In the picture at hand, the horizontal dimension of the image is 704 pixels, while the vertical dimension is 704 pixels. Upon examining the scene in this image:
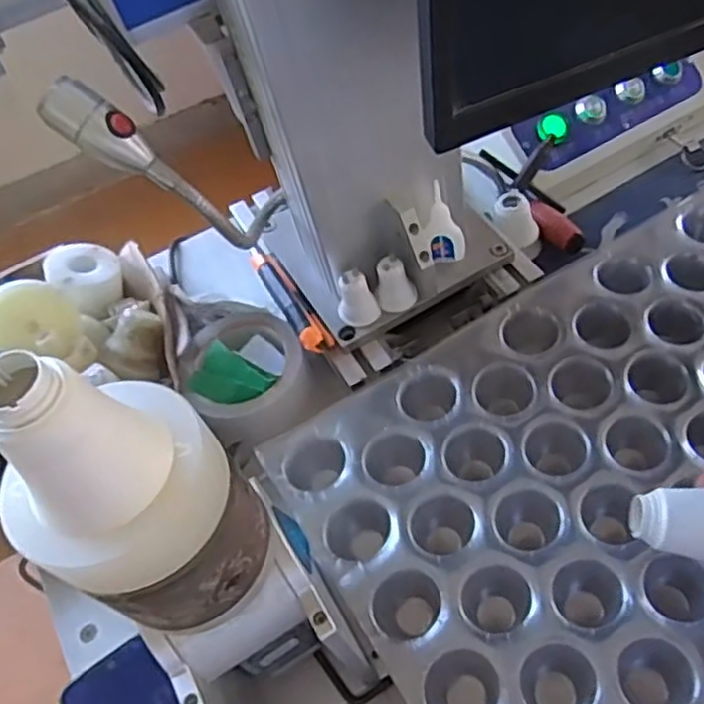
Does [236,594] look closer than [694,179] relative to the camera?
Yes

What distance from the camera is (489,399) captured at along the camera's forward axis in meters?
0.547

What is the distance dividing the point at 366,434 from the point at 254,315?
146 millimetres

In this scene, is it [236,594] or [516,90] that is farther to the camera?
[516,90]

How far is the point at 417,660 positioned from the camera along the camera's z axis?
428 millimetres

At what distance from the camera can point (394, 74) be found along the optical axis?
46.0 centimetres

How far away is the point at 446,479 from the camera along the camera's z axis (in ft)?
1.614

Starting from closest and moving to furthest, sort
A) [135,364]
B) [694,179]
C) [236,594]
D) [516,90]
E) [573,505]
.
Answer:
[236,594] → [516,90] → [573,505] → [135,364] → [694,179]

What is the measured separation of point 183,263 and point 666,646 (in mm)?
550

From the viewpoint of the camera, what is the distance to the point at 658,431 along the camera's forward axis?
1.597 feet

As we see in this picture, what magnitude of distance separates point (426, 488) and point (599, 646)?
149 mm

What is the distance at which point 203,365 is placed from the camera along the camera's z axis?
561 mm

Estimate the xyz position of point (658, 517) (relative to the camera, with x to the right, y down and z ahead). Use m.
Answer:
(0.166, 0.089, 0.362)

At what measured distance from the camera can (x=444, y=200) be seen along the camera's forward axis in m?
0.561

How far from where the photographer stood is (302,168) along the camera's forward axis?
486mm

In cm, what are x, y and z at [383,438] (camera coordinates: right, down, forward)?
(2.6, 6.2, 51.6)

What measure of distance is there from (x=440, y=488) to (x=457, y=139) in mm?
232

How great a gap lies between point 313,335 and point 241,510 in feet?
0.822

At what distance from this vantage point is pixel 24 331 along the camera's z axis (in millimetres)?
589

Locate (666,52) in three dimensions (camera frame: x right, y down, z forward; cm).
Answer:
(19.1, -18.0, 41.0)

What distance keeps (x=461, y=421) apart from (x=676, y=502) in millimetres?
182

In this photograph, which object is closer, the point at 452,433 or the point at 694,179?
the point at 452,433

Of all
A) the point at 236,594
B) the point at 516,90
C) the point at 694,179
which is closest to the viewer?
the point at 236,594
